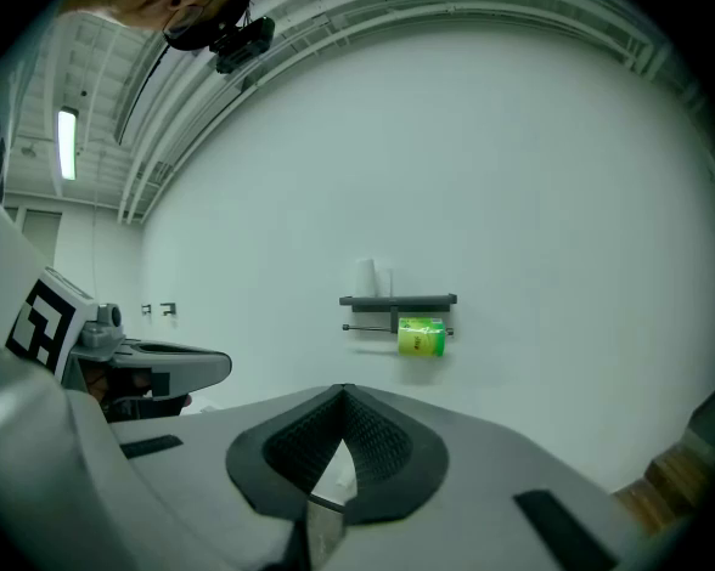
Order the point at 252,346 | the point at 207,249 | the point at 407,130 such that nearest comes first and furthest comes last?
the point at 407,130, the point at 252,346, the point at 207,249

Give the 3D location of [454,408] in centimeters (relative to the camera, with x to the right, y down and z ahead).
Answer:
(28.7, 35.7, 44.4)

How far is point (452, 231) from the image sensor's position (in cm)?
46.8

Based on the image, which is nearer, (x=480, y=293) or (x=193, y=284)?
(x=480, y=293)

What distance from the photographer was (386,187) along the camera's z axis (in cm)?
53.7

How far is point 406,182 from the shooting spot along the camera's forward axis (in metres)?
0.52

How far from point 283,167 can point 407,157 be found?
534 mm

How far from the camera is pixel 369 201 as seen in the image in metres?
0.56

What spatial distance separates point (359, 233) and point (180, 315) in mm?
1530

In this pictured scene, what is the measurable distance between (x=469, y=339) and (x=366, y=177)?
1.905ft

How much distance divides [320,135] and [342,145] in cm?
14.2

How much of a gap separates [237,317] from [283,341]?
0.32 meters

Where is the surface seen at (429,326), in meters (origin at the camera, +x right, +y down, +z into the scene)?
(0.163, 0.091, 0.394)

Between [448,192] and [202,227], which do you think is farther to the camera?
[202,227]

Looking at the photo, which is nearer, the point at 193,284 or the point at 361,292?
the point at 361,292

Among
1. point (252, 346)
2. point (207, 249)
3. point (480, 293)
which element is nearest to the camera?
point (480, 293)

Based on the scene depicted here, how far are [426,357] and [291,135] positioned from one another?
1.07 meters

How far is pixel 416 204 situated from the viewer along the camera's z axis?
505 millimetres

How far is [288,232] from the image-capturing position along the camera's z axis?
670 mm

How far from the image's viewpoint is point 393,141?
53.0cm

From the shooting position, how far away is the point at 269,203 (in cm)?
72.1

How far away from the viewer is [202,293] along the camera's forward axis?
92.6 centimetres

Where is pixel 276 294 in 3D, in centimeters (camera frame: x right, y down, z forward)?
(-32.0, 3.6, 68.6)
